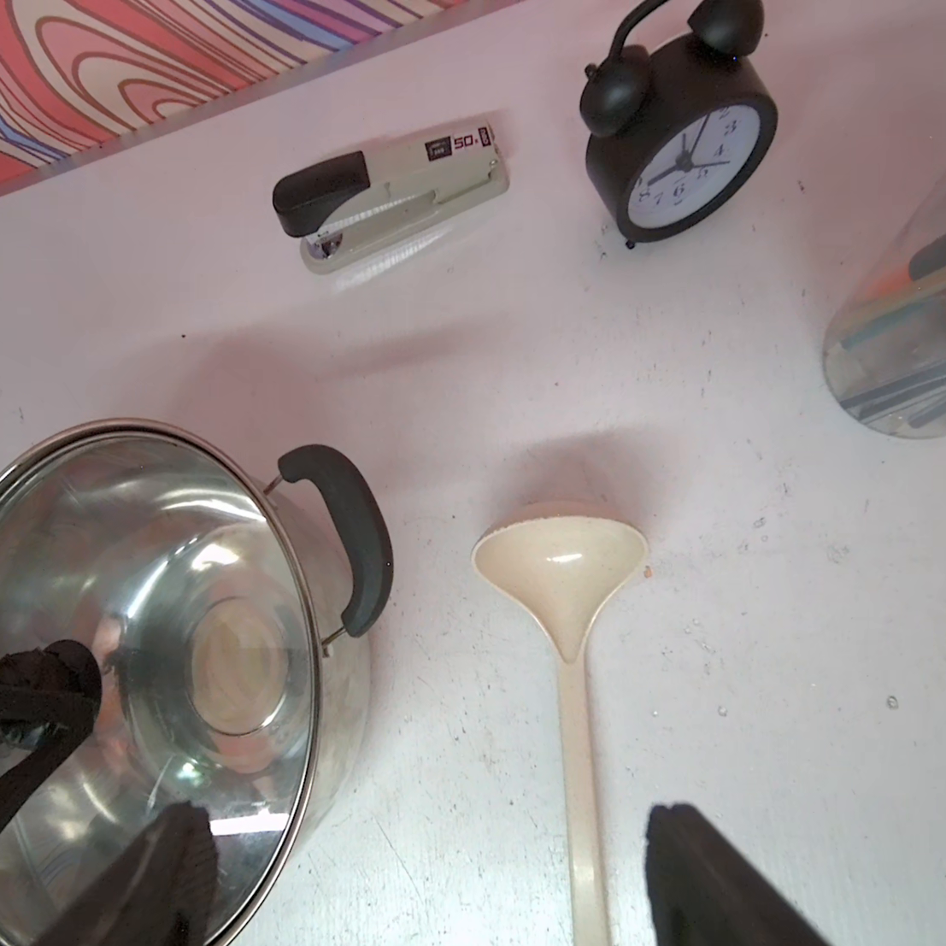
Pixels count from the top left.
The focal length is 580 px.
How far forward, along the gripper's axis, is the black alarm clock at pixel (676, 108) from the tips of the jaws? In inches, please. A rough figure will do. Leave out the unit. 10
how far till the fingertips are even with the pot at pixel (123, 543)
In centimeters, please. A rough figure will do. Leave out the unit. 28
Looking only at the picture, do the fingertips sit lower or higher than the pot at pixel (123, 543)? lower
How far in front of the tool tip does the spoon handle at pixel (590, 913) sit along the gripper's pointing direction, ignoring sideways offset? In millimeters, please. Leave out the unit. 126
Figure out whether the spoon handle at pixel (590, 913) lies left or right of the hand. right
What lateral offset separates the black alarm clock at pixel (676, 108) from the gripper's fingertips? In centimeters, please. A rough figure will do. right 11
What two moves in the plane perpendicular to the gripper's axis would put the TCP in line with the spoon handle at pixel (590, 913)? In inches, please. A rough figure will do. right 3 and down 9
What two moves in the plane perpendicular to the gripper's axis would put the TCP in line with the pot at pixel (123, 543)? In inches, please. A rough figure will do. left 9 and down 4
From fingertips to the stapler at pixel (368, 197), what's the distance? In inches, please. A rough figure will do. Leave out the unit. 14
